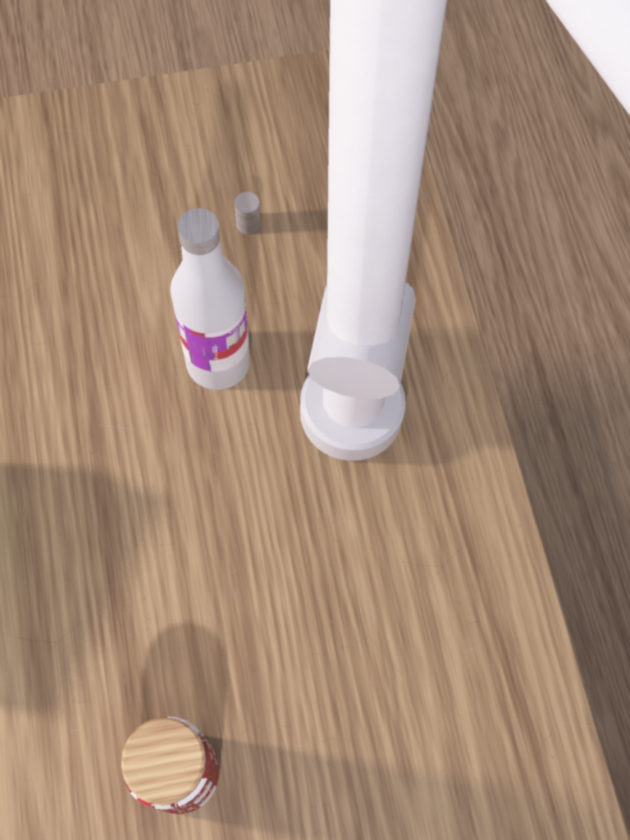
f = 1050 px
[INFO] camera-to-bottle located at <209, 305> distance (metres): 0.841
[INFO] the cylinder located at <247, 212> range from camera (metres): 1.009
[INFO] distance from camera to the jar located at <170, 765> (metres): 0.728
